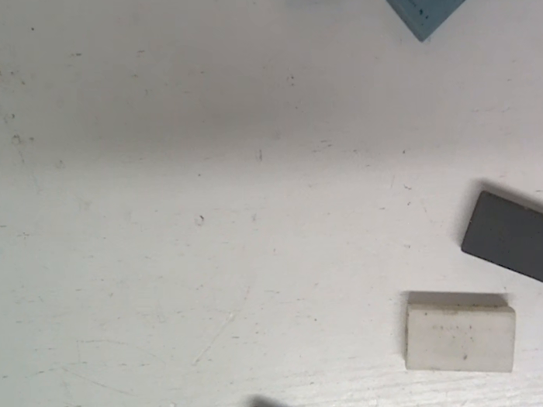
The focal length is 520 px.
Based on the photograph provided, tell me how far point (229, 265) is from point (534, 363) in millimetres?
136

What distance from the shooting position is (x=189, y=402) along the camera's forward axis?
0.230 meters

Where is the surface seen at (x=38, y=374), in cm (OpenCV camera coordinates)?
(-9.7, 6.9, 23.9)

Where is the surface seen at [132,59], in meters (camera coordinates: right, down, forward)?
(-0.054, -0.054, 0.224)

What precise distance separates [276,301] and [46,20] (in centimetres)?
14.0

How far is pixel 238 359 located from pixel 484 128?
138mm

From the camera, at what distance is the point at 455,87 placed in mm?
205

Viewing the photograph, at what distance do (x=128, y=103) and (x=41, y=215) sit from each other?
5.7 centimetres

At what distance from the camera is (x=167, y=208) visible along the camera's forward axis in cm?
22.6

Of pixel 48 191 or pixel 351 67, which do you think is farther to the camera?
pixel 48 191

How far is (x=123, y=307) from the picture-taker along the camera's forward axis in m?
0.232

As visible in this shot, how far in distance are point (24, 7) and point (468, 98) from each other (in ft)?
0.592

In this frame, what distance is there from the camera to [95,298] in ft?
0.765

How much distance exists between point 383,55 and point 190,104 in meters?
0.080

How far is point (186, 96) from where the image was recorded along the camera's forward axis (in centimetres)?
22.2

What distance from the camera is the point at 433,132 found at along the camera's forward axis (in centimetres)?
20.8

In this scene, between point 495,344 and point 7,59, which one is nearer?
point 495,344

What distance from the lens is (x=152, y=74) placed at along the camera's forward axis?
0.732ft

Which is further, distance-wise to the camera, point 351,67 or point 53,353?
point 53,353

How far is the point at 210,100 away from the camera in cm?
22.0

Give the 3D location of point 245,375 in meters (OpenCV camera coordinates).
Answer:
(-0.010, 0.069, 0.226)
